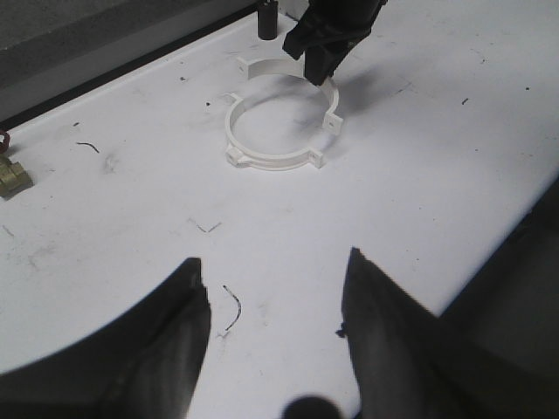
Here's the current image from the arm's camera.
Distance of the spot at <71, 236> from the lens? Measure in millimetres. A rough figure will do. Answer: Around 426 millimetres.
Tell me the distance from the viewpoint to the spot at <247, 344>. Measure in millimetres. A rough figure will do. Answer: Around 362 millimetres.
I want to know how far the spot at <363, 176> is from the camera. Measure in millimetres. A rough figure will do. Answer: Around 477 millimetres.
How far away does the spot at <75, 317> sit from the point where this was shot? Measure in millimetres. A rough figure will do. Answer: Around 375 millimetres.
Which has the lower depth value, the spot at <33, 213> or the spot at <285, 313>? Answer: The spot at <285, 313>.
If you stretched a string from the spot at <285, 313> straight to the spot at <71, 236>, how long would it be? Measure in millimetres. A rough figure will do. Answer: Around 225 millimetres.
How far does the spot at <445, 188> lie from the point of view of this shot? Measure in millimetres. A rough figure will do. Answer: Around 467 millimetres.
